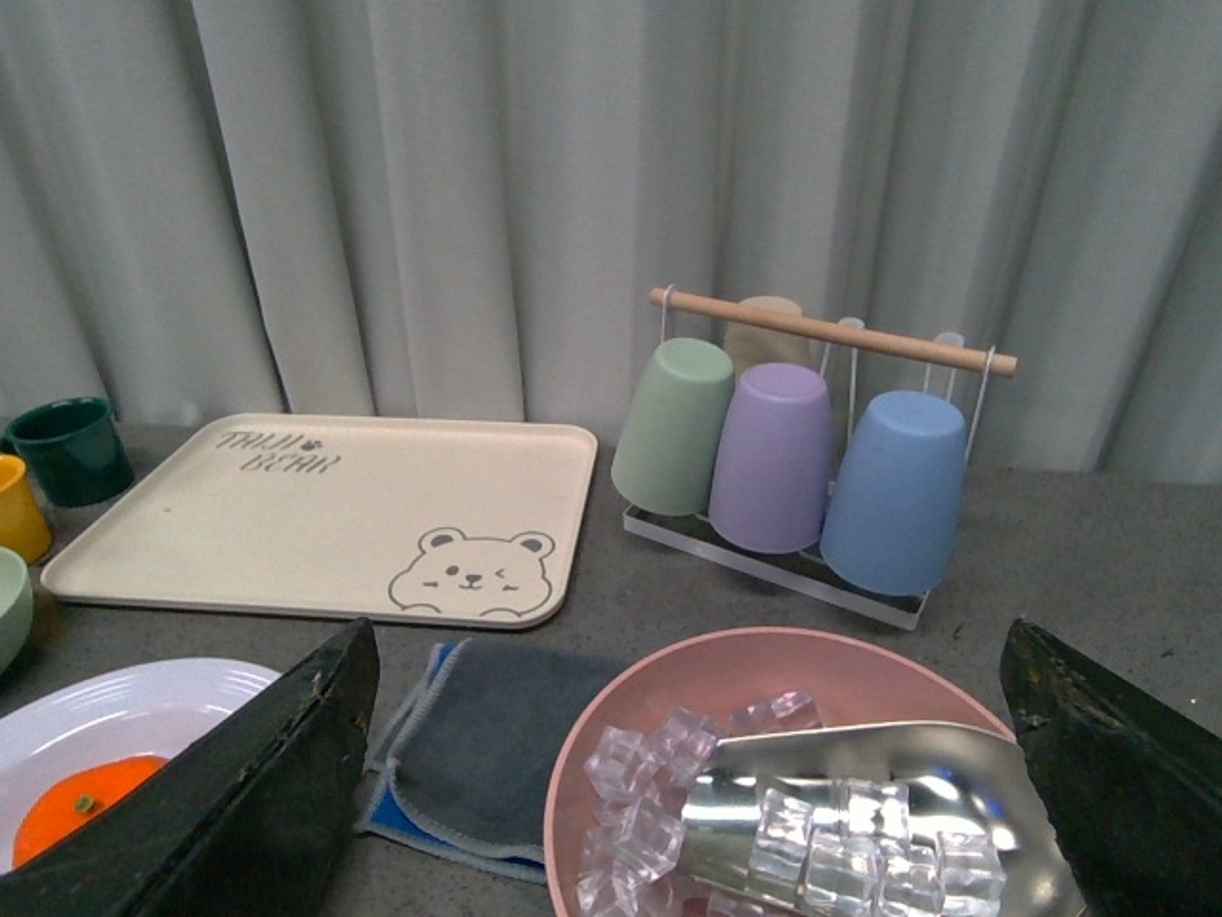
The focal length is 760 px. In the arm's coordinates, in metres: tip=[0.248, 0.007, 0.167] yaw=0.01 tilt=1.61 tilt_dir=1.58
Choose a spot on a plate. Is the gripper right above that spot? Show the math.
Plate: pixel (115, 698)
Where the gripper would land: below the picture
Offset right in the picture ≈ -0.296 m
Offset up in the picture ≈ 0.235 m
Picture right, in the arm's axes = (cos(yaw), sin(yaw)) = (cos(0.01), sin(0.01)) = (1.000, 0.010)
Picture up, in the arm's axes = (-sin(yaw), cos(yaw)) = (-0.010, 1.000)
Move = offset right × picture right + offset up × picture up = -0.296 × (1.000, 0.010) + 0.235 × (-0.010, 1.000) = (-0.298, 0.232) m
New position = tip + move = (0.248, 0.007) + (-0.298, 0.232) = (-0.050, 0.239) m
Length of the move = √((-0.298)² + 0.232²) = 0.378 m
Lined up (within 0.02 m)? 0.378 ≥ 0.02, so no
